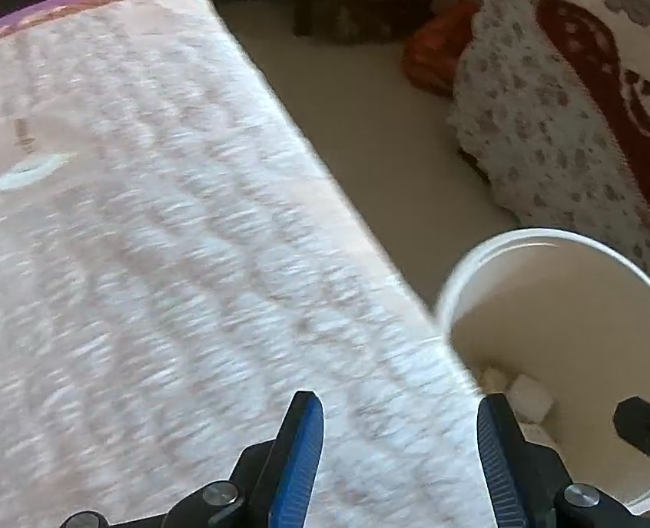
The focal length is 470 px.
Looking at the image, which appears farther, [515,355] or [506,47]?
[506,47]

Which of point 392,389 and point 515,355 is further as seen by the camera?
point 515,355

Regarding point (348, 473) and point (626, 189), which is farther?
point (626, 189)

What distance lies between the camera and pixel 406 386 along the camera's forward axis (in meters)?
0.216

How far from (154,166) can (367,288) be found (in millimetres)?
166

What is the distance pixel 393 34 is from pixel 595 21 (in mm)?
902

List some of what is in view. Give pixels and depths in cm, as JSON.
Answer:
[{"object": "pink quilted bed cover", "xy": [160, 269], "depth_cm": 24.8}, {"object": "white bucket", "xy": [636, 285], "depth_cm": 38.1}]

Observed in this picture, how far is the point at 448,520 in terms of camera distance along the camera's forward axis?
0.176 meters

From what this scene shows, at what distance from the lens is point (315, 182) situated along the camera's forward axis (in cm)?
29.8

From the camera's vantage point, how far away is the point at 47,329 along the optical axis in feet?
0.726

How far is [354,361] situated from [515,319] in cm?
32.8

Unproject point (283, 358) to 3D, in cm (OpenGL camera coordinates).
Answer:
(-2.0, -4.4, -22.2)

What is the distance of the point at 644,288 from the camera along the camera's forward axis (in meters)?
0.376

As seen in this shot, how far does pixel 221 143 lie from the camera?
1.033ft

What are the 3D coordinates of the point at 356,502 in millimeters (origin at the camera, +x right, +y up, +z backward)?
(11, -100, -181)

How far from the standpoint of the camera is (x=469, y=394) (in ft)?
0.712

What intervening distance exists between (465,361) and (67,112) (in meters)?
0.498

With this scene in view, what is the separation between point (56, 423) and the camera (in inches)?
7.54
